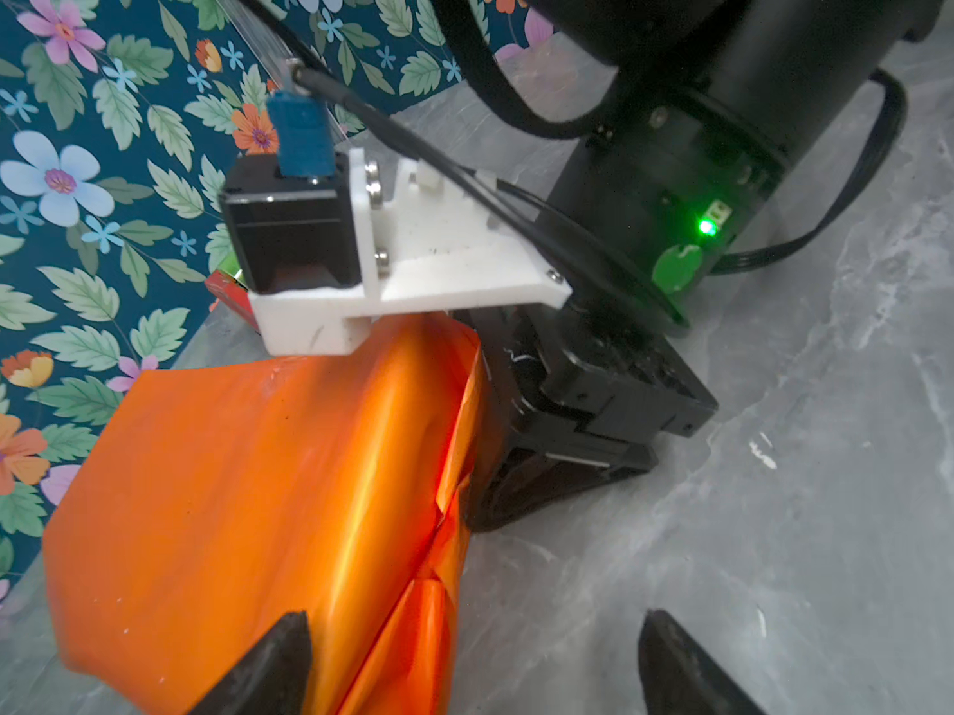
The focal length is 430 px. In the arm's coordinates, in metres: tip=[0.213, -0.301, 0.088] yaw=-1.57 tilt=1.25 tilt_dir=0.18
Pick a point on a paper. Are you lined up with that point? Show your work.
Paper: pixel (259, 493)
Going straight down, the gripper lands at: (590, 699)
Error right in the image ≈ -0.089 m
Error up in the image ≈ 0.058 m
Image right, in the arm's axes = (cos(yaw), sin(yaw)) = (cos(-1.57), sin(-1.57)) = (0.001, -1.000)
Image up, in the arm's axes = (-sin(yaw), cos(yaw)) = (1.000, 0.001)
Move = error right × image right + error up × image up = -0.089 × (0.001, -1.000) + 0.058 × (1.000, 0.001) = (0.058, 0.089) m
Goal = tip + move = (0.213, -0.301) + (0.058, 0.089) = (0.271, -0.212) m
Length of the move = √(0.058² + 0.089²) = 0.106 m
Lined up (within 0.02 m)? 0.106 ≥ 0.02, so no
